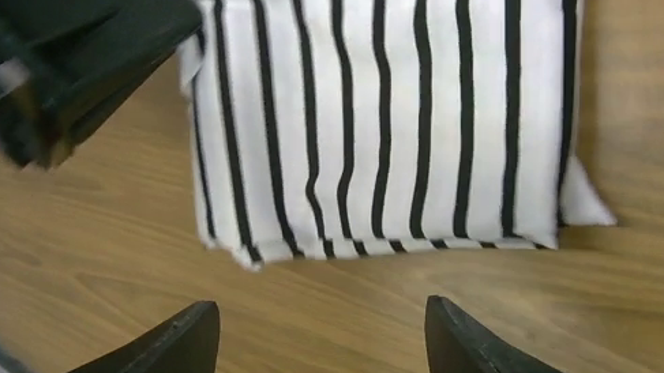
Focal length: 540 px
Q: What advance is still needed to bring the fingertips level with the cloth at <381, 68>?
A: 11.5 cm
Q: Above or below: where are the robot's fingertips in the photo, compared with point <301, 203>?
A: below
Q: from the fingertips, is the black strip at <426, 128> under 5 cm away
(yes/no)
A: no
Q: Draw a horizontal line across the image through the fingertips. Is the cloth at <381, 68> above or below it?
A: above
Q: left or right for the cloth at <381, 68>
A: right
